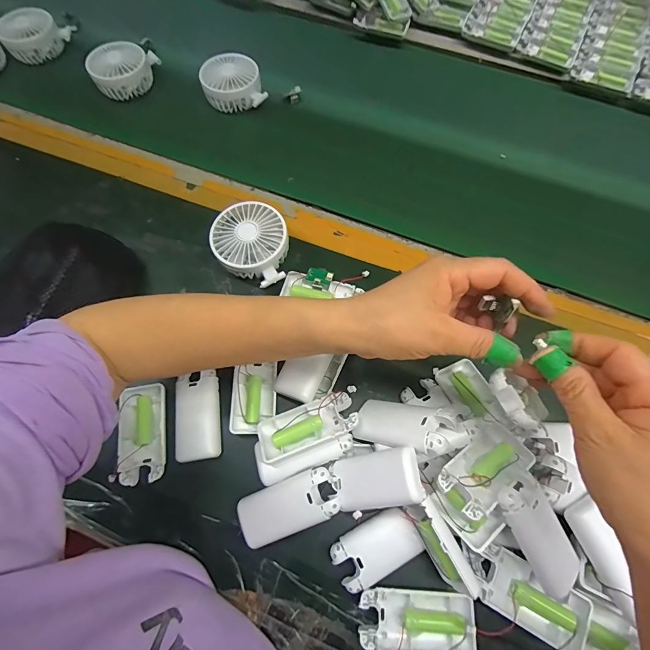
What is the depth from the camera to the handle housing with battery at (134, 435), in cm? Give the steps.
Edges: (148, 383), (135, 486)
Physical span across the view ≈ 10.7 cm
Span in the image = √((148 − 135)² + (486 − 383)²) = 104 px
Focal length ≈ 360 px
Depth = focal length × physical span / span in the image = 360 × 10.7 / 104 = 37.0 cm
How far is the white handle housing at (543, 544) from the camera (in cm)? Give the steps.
Edges: (510, 482), (568, 593)
Physical span across the view ≈ 10.0 cm
Span in the image = √((568 − 510)² + (593 − 482)²) = 125 px
Depth = focal length × physical span / span in the image = 360 × 10.0 / 125 = 28.8 cm
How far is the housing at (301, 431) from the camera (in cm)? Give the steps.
Edges: (259, 440), (351, 403)
Physical span across the view ≈ 9.7 cm
Span in the image = √((351 − 259)² + (440 − 403)²) = 99 px
Depth = focal length × physical span / span in the image = 360 × 9.7 / 99 = 35.3 cm
